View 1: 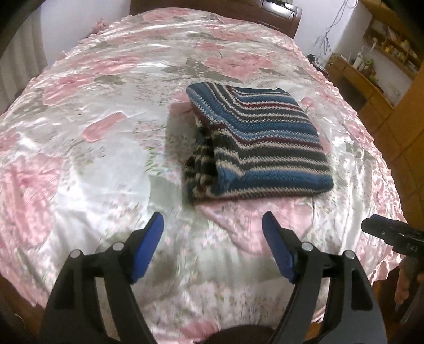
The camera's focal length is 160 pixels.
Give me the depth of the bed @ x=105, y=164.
approximately 9 inches

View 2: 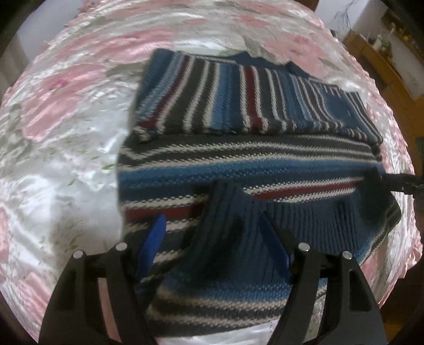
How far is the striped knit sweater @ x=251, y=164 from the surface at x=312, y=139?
approximately 5 inches

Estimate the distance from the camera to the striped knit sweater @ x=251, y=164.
approximately 7 inches

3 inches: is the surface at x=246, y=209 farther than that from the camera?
yes

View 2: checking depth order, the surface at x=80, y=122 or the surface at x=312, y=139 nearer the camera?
the surface at x=80, y=122

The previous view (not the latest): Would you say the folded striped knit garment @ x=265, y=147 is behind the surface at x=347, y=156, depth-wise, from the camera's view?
no

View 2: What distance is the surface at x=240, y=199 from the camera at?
approximately 6 inches

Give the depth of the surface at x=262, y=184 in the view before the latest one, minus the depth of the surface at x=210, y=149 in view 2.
2 inches

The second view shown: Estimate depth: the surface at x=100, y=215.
approximately 5 inches

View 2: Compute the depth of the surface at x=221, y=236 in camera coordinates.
approximately 5 inches

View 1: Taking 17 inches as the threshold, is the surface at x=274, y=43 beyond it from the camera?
yes

